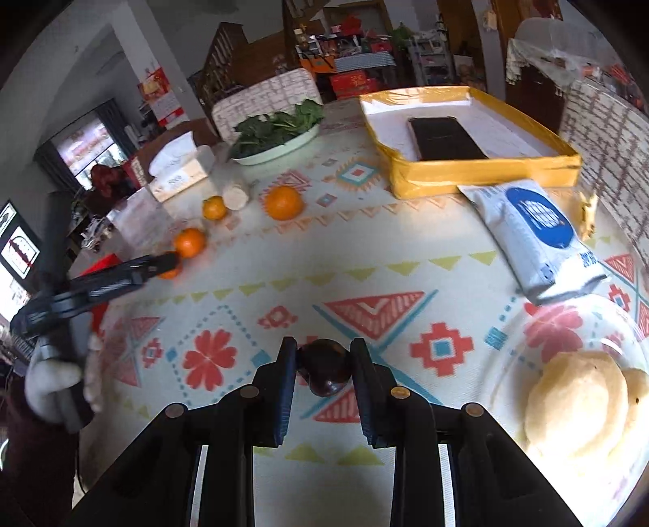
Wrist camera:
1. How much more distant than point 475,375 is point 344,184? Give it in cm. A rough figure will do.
15
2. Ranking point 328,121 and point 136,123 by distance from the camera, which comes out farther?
point 136,123
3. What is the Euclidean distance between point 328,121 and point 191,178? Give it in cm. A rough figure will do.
30
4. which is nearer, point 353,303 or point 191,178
point 353,303
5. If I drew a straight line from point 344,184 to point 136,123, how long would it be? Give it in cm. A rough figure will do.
670
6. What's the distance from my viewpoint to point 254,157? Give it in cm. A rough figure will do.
36
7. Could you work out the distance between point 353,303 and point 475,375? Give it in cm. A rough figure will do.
9
